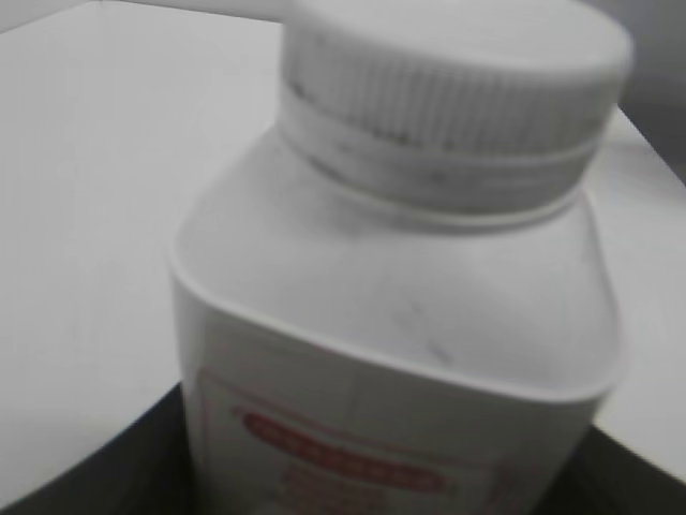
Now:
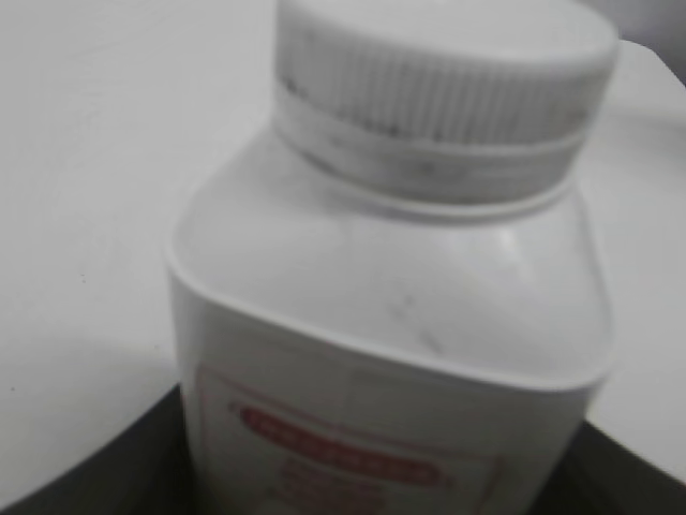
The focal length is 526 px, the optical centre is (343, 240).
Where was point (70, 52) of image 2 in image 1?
[45, 116]
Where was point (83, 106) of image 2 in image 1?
[62, 169]
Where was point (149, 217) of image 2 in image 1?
[131, 268]
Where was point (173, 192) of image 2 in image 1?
[151, 243]
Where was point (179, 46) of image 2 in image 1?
[147, 102]
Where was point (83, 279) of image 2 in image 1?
[77, 330]
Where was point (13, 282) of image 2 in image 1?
[16, 339]
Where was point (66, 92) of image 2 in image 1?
[46, 156]
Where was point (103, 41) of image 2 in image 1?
[75, 103]
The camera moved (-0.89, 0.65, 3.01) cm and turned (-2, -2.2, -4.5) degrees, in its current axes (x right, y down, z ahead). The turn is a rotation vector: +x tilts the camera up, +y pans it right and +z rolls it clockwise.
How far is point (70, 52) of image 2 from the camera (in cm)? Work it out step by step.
Match in image 1: (45, 116)
Lens distortion: small
With the camera's turn undone = (45, 116) rotated by (2, 2.2, 4.5) degrees = (80, 77)
Disparity in y = 77 - 52 = 25 px
Pixels from centre = 77 - 240 = -163 px
Depth = (focal length * move down - pixels from centre * move ahead) / disparity = (526 * 0.65 - (-163) * 3.01) / 25 = (341.9 - (-490.63)) / 25 = 832.53 / 25 = 33.3 cm
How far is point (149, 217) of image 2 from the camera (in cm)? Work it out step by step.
Match in image 1: (131, 268)
Lens distortion: small
With the camera's turn undone = (131, 268) rotated by (2, 2.2, 4.5) degrees = (153, 234)
Disparity in y = 234 - 217 = 17 px
Pixels from centre = 234 - 240 = -6 px
Depth = (focal length * move down - pixels from centre * move ahead) / disparity = (526 * 0.65 - (-6) * 3.01) / 17 = (341.9 - (-18.06)) / 17 = 359.96 / 17 = 21.2 cm
